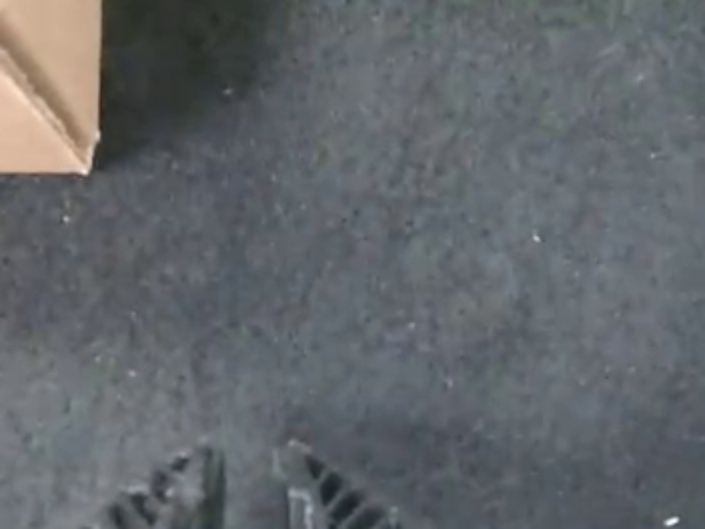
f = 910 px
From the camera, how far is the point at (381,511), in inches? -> 4.4in
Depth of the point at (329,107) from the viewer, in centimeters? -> 15.0cm
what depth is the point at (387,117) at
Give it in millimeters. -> 150mm
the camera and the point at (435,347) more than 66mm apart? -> Yes
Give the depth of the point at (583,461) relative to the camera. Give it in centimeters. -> 14.3cm
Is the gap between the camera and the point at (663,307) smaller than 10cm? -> No
